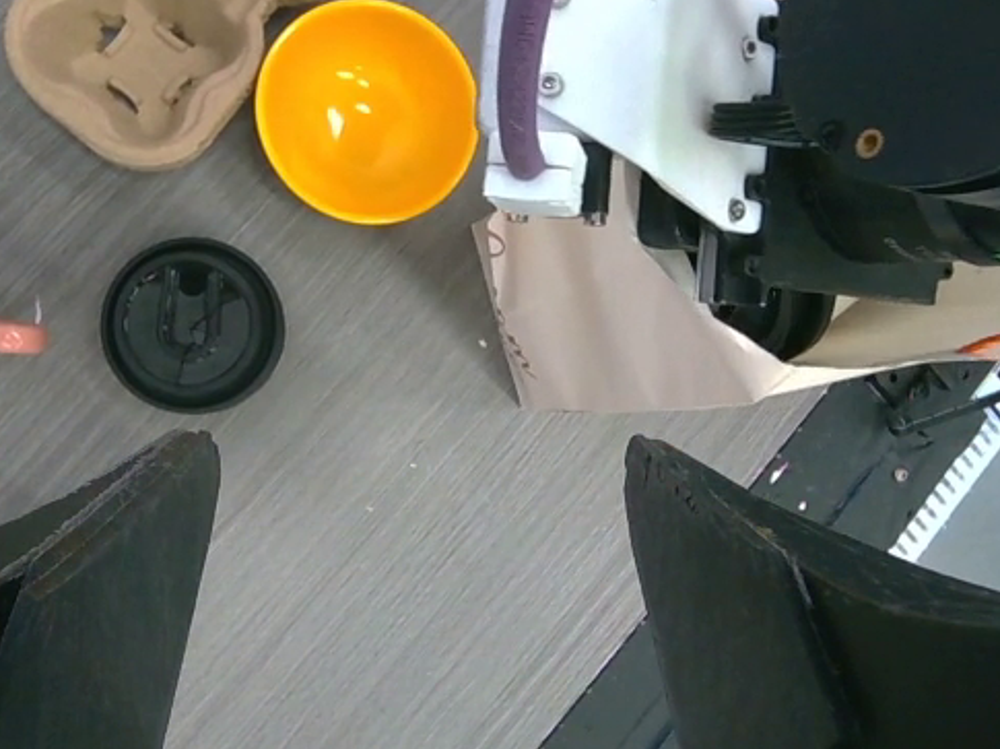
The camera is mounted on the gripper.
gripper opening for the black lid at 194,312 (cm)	8.8
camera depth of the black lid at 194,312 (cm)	40.0
